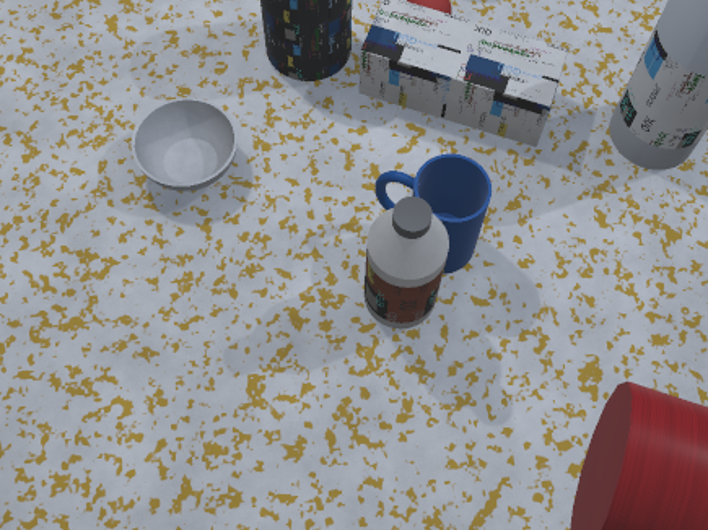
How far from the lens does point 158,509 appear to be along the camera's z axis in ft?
2.413

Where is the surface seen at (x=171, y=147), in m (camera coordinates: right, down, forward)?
(-0.177, -0.115, 0.872)

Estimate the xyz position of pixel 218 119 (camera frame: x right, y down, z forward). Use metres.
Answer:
(-0.130, -0.140, 0.858)

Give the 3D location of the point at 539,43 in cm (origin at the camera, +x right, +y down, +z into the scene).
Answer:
(18.0, -21.6, 84.9)

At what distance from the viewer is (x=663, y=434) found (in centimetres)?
30.5

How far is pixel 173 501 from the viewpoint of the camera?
2.421ft

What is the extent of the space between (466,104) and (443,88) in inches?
1.14

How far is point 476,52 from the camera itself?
84.3 centimetres

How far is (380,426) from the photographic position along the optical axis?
76.5 cm

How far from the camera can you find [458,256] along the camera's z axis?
79.2 cm

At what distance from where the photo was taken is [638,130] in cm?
83.5

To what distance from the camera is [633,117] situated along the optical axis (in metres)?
0.831

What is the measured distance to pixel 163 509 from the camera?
2.413 feet

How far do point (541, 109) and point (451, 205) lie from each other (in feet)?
0.407

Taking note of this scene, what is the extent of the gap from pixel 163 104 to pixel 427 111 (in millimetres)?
258
